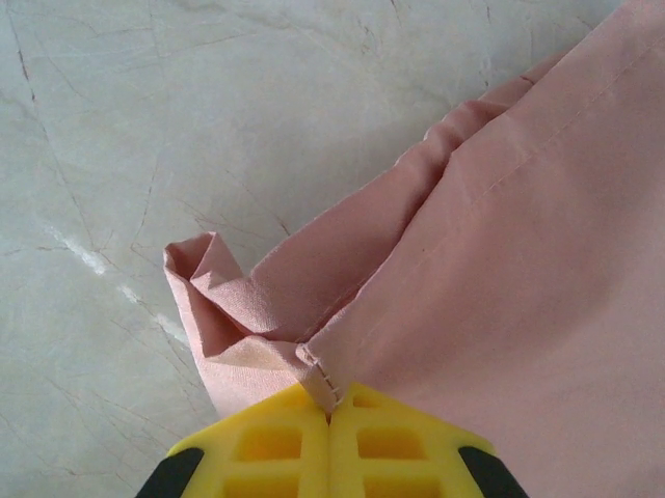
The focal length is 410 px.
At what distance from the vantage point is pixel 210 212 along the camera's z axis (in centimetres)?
17.2

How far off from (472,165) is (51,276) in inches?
7.23

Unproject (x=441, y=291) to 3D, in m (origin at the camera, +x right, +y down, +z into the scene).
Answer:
(0.050, 0.018, 0.180)

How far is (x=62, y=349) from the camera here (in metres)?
0.178

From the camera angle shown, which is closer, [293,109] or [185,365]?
[293,109]

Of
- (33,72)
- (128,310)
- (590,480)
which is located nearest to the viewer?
(33,72)

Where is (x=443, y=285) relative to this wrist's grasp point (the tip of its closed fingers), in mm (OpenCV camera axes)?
(51, -20, 87)

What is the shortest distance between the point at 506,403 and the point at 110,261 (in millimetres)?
196

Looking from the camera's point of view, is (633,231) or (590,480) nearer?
(633,231)

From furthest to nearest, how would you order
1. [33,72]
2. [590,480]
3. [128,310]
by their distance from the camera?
[590,480]
[128,310]
[33,72]

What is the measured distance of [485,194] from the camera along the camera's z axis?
0.178 m

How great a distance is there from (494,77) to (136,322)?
189 mm

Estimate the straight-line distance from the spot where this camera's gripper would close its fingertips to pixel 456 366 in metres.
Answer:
0.114

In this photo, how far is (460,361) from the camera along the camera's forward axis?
0.619ft

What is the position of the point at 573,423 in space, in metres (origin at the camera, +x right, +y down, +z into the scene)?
(0.130, 0.091, 0.212)

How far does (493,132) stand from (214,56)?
4.64 inches

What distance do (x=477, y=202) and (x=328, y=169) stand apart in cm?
6.6

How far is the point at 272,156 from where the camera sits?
170 millimetres

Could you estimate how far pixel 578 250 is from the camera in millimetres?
192

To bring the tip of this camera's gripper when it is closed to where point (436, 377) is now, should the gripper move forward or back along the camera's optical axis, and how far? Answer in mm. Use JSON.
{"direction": "forward", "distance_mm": 94}

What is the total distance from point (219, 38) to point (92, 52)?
4.7 centimetres

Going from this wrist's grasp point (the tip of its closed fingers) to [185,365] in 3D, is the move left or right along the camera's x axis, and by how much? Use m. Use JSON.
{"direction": "left", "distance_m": 0.066}

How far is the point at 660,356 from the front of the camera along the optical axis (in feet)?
0.689

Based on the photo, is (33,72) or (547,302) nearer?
(33,72)

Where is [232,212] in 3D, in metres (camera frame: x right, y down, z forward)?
(-0.040, -0.016, 0.173)

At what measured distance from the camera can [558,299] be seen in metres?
0.194

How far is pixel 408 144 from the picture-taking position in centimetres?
17.6
